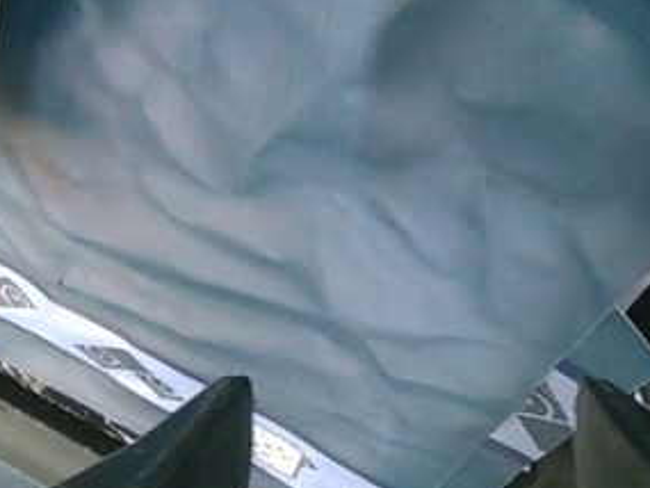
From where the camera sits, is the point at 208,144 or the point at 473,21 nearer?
the point at 473,21

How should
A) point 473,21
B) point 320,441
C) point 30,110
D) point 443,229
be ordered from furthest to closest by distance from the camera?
point 320,441, point 30,110, point 443,229, point 473,21

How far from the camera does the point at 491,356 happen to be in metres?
0.19

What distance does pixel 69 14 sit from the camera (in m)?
0.17

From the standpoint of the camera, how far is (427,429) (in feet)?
0.76

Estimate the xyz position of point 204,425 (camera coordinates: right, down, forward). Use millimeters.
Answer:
(-16, 24, 119)

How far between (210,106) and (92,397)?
0.22 metres

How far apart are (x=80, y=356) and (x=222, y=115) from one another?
0.600 feet

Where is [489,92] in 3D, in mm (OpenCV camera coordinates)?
(25, -23, 132)

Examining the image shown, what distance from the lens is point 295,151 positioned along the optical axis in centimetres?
16.9

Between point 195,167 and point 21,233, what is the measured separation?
97 mm

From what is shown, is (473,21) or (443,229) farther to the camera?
(443,229)

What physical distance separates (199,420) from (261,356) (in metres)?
0.13

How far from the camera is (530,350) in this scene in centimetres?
17.9

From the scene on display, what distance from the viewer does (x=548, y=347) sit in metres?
0.18

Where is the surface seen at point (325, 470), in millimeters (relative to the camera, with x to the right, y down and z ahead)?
(0, 75, 294)

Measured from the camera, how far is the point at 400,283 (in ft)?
0.61

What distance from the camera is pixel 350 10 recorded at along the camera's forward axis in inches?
5.31

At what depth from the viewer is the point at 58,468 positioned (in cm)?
49.1

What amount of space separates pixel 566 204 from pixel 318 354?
0.10m

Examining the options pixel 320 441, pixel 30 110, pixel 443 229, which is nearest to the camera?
pixel 443 229

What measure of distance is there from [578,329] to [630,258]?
26 mm
